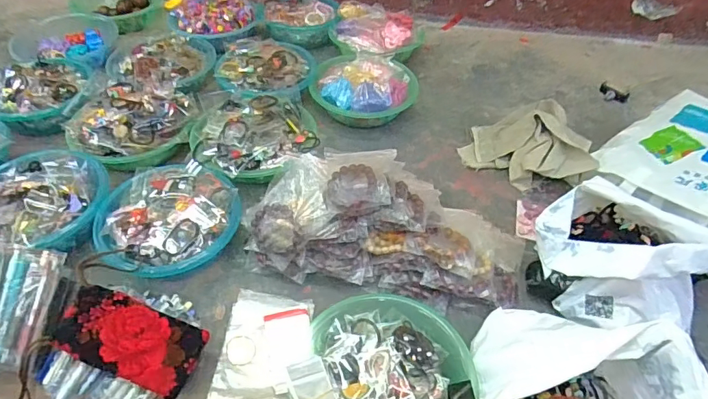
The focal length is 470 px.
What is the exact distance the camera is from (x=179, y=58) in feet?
3.593

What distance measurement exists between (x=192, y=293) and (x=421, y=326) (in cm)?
37.0

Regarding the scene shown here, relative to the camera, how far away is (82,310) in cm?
61.4

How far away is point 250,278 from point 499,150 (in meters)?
0.573

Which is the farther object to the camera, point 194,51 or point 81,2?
point 81,2

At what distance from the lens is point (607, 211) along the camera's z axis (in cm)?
82.2

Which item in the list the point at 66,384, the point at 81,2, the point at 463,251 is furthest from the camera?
the point at 81,2

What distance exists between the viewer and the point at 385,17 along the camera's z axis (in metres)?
1.203

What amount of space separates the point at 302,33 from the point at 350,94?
0.354m

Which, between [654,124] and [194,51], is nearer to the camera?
[654,124]

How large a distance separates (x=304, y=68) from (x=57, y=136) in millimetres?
549

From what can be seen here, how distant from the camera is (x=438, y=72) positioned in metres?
1.223

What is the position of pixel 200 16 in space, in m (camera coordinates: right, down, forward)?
(-0.394, -0.469, 1.204)

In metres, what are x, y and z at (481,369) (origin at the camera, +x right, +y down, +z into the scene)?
(0.167, 0.223, 0.616)

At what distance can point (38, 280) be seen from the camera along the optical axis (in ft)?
2.167

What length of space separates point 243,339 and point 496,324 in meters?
0.372

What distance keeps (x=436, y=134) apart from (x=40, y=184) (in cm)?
76.8

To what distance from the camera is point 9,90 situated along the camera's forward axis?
952mm

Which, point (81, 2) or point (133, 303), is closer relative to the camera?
point (133, 303)

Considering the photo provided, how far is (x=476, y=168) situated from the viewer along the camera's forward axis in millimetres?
979

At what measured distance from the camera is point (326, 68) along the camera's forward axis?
3.533 ft

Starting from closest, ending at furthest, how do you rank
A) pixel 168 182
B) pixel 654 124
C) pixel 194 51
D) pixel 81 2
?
pixel 168 182
pixel 654 124
pixel 194 51
pixel 81 2

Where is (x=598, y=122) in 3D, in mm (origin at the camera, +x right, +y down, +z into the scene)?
(582, -184, 1120)
